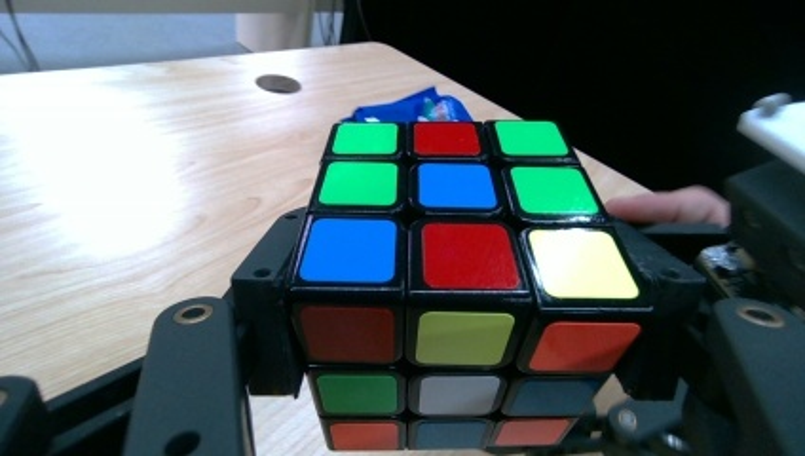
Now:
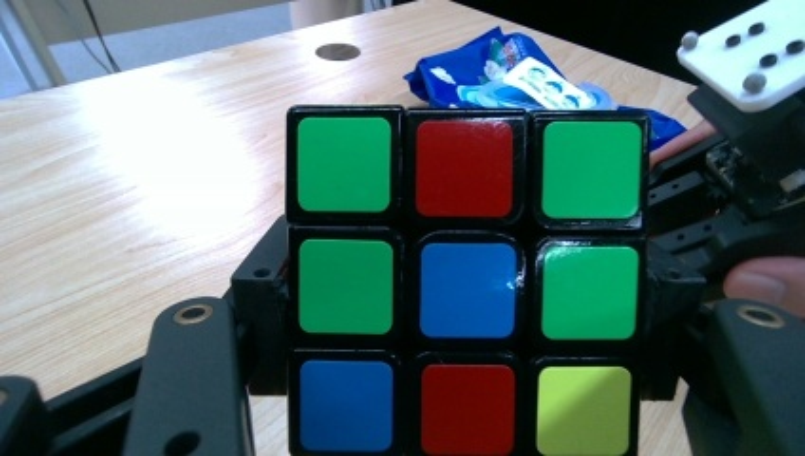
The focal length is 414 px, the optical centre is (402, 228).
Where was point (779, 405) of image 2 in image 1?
on the gripper
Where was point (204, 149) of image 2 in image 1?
[124, 170]
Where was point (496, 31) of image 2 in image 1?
[431, 91]
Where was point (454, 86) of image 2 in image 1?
hidden
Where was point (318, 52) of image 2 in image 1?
[258, 81]
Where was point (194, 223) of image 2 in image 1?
[103, 250]
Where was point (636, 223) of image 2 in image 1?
moved
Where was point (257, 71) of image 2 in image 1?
[192, 93]
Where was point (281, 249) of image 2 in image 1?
on the gripper
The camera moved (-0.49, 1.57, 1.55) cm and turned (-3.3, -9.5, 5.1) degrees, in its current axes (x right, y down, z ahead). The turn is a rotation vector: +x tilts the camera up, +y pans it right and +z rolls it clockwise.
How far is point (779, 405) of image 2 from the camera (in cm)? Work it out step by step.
In image 1: it moves with the camera, so can't triangulate
Estimated depth: about 5.0 cm
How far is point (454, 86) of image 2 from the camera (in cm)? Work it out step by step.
In image 1: hidden, so can't triangulate
Estimated depth: about 33.0 cm
